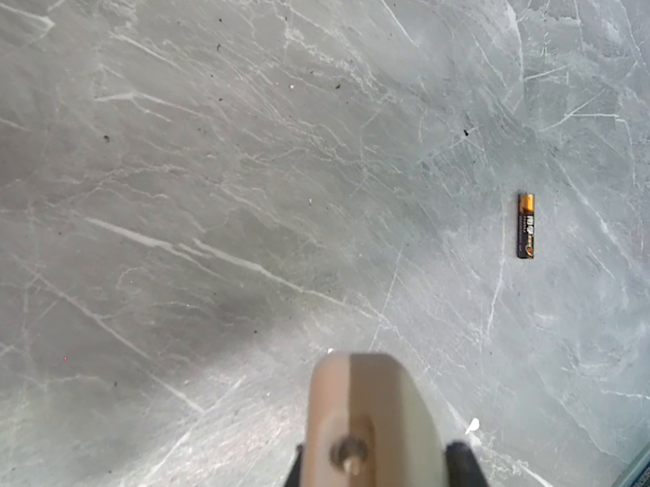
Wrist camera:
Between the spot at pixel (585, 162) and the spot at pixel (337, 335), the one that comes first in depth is the spot at pixel (337, 335).
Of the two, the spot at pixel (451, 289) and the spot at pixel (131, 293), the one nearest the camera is the spot at pixel (131, 293).
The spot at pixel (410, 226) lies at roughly 11.7 inches from the camera.
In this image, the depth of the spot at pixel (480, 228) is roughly 13.2 inches.
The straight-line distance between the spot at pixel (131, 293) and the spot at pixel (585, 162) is 14.3 inches.
